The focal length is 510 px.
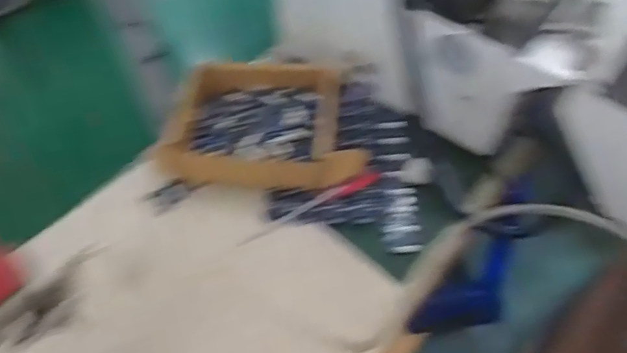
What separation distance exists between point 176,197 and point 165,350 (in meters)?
0.16

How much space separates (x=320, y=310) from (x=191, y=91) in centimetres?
28.0

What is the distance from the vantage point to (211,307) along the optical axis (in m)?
0.47

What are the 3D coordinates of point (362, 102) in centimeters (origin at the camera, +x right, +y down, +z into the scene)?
(5.6, -8.4, 58.2)

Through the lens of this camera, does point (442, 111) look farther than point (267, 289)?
Yes

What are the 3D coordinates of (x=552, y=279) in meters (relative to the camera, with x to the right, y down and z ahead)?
(0.560, 0.243, 1.202)

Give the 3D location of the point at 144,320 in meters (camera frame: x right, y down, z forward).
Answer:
(-0.144, 0.122, 0.436)

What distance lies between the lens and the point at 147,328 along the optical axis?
17.17 inches

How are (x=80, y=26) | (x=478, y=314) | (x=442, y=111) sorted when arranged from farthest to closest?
(x=478, y=314), (x=80, y=26), (x=442, y=111)

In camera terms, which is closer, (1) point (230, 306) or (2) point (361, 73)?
(1) point (230, 306)

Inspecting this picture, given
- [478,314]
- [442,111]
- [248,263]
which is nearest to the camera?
[248,263]

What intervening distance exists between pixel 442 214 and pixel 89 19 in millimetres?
690

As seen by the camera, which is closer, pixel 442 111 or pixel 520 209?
pixel 520 209

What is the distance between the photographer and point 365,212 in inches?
20.95

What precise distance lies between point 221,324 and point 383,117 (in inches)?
11.03

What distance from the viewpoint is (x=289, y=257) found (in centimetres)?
50.6

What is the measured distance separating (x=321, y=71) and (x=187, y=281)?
273mm

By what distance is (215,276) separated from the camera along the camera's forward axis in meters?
0.48

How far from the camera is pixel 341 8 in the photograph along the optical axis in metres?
0.55

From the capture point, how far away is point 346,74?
587 mm

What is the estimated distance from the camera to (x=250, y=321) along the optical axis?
477 millimetres

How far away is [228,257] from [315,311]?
3.90 inches

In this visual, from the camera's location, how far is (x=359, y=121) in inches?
22.69
